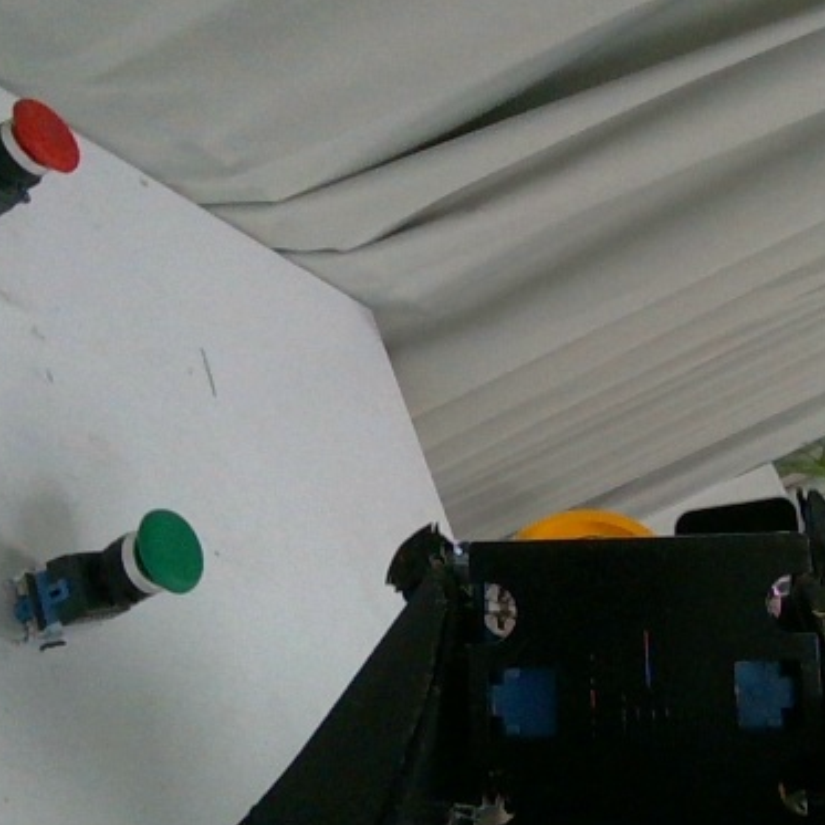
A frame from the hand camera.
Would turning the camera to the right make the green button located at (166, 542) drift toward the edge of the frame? Yes.
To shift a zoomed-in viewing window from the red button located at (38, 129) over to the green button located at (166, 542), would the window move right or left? Right.
